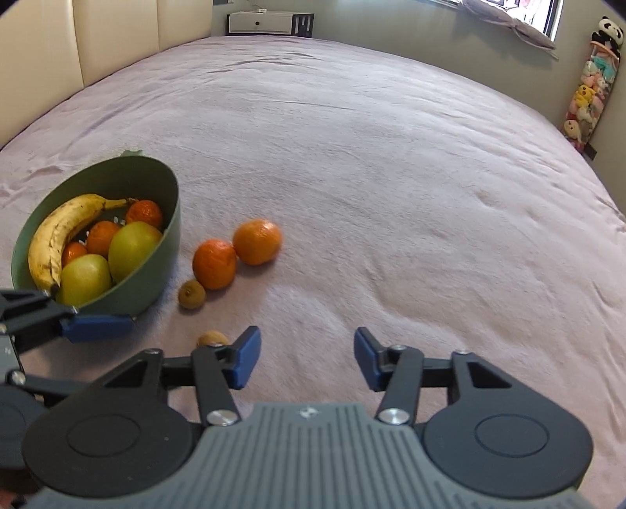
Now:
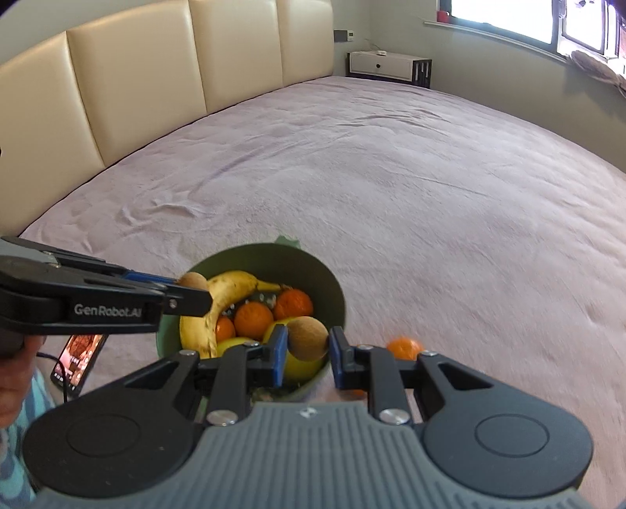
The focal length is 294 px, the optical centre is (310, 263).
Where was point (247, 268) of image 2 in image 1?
[94, 190]
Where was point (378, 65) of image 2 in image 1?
[257, 23]
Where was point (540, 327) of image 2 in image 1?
[420, 209]
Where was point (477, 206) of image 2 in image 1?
[341, 117]
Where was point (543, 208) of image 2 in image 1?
[418, 117]
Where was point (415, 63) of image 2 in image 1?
[295, 17]
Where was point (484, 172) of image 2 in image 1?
[352, 93]
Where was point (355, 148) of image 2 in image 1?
[219, 88]
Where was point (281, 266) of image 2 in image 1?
[126, 179]
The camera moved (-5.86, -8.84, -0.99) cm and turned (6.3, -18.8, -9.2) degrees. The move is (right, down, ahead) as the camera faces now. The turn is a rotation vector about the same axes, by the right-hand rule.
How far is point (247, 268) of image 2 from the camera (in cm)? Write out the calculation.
Same point in image 1: (94, 190)
Lens distortion: too large to triangulate
Estimated depth ≈ 35.2 cm
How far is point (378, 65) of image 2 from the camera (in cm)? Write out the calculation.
Same point in image 1: (257, 23)
Lens distortion: too large to triangulate
Estimated depth ≈ 155.6 cm
